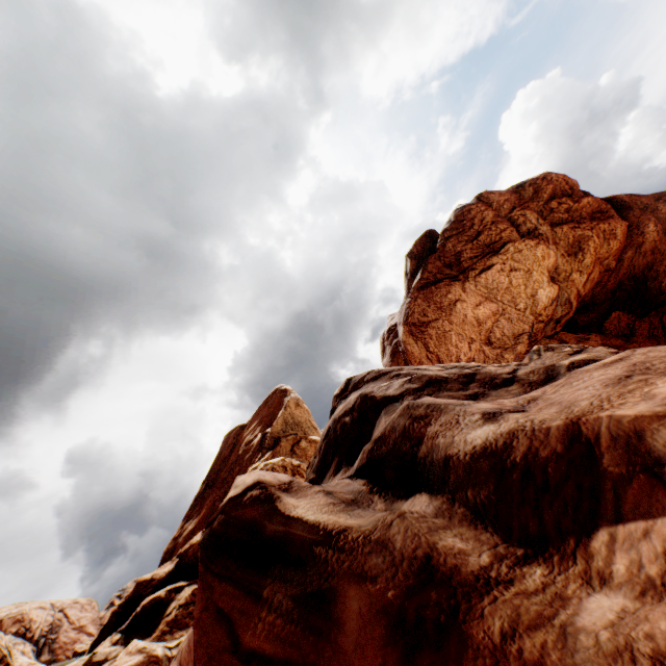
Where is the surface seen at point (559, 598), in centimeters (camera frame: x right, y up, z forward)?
(199, -233, 292)

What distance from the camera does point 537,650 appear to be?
2.67m

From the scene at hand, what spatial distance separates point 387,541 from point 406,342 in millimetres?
26938

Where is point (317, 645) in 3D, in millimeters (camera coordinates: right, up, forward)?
(-172, -3558, 3789)

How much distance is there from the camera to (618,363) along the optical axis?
5559 millimetres

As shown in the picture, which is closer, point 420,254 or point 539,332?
point 539,332

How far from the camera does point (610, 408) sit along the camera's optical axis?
362 centimetres

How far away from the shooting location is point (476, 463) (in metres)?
4.51

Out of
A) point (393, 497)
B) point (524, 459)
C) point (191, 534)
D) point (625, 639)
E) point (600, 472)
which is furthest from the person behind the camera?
point (191, 534)

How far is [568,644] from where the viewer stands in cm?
260

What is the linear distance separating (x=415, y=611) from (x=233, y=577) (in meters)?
3.03

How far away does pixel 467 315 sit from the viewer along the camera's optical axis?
27484 mm

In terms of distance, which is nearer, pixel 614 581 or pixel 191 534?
pixel 614 581

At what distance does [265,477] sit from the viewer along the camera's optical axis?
6969 millimetres

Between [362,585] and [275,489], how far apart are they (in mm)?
3026

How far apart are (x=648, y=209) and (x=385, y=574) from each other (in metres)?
37.4

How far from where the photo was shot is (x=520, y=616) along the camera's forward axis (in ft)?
9.62

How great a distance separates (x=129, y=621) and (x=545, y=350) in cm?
1986

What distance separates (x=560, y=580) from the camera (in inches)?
121

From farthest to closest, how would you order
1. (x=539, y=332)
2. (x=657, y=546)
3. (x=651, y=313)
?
(x=651, y=313) → (x=539, y=332) → (x=657, y=546)

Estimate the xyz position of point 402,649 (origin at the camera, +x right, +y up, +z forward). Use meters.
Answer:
(0.69, -3.14, 3.30)

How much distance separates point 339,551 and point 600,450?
130 inches
